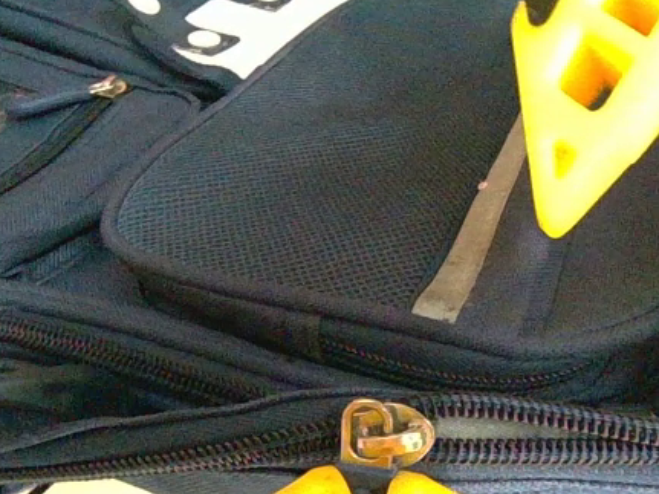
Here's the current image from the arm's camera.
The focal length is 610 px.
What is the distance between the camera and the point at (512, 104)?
18.8 cm
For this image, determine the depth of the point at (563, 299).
12.8 cm
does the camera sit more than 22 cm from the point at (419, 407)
no
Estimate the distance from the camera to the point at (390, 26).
23.1 cm
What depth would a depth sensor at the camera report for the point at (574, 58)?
9.9 cm
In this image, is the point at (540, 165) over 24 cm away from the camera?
no
